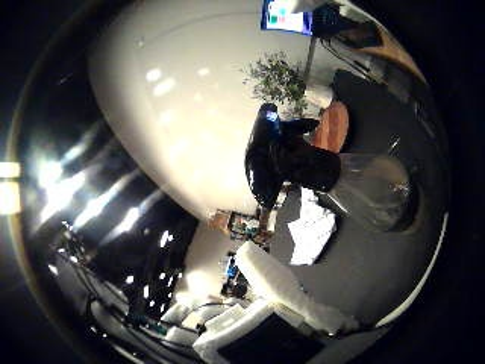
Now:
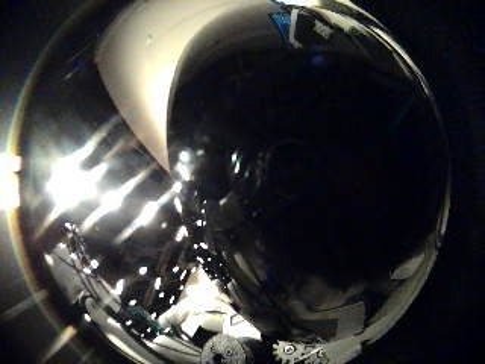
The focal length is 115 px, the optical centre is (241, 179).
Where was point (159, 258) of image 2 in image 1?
[145, 265]
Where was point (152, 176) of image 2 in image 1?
[134, 180]
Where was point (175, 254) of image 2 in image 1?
[159, 260]
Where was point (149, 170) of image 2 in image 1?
[131, 173]
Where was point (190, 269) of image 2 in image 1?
[176, 275]
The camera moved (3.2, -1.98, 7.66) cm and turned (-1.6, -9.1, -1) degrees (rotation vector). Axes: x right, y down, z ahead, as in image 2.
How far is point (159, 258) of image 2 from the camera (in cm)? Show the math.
Match in image 1: (145, 265)
Lens distortion: too large to triangulate
Depth ≈ 296.8 cm
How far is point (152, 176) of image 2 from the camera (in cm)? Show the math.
Match in image 1: (134, 180)
Lens distortion: too large to triangulate
Depth ≈ 269.1 cm
